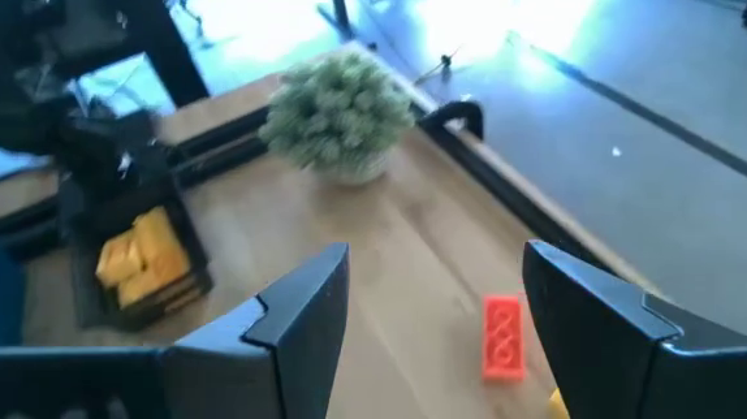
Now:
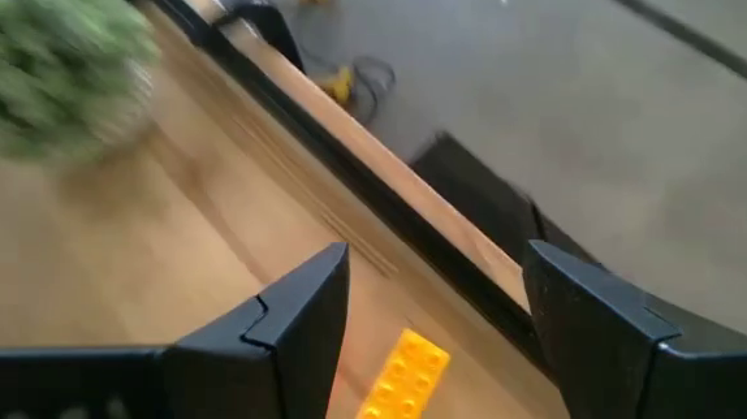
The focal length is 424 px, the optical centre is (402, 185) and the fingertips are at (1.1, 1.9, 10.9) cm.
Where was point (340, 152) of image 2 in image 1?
[525, 203]
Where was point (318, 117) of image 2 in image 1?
[505, 176]
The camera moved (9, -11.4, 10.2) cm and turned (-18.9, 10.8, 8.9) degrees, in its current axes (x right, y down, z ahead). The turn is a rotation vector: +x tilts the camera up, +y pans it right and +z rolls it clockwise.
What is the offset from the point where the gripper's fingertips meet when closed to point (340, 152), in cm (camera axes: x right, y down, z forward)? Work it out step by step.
Same point in image 1: (525, 203)
Lens distortion: small
With the camera's turn undone = (525, 203) rotated by (18.9, -10.8, -8.9) degrees = (436, 48)
Parallax in y = 48 − 152 = -104 px
Pixels from centre = 48 − 185 = -137 px
Depth = (focal length × move down − pixels from centre × move ahead) / parallax = (424 × (-11.4) − (-137) × 10.2) / (-104) = (-4833.6 − (-1397.4)) / (-104) = -3436.2 / (-104) = 33.0 cm
Right of the camera = (x − centre x) × depth / focal length = (340 − 402) × 33.0 / 424 = -4.8 cm
Down from the camera = (y − centre y) × depth / focal length = (152 − 185) × 33.0 / 424 = -2.6 cm
Offset = (right, down, depth) − fingertips = (-4.8, -2.6, 33.0) − (1.1, 1.9, 10.9) = (-5.9, -4.5, 22.1) cm
Between the fingers? no
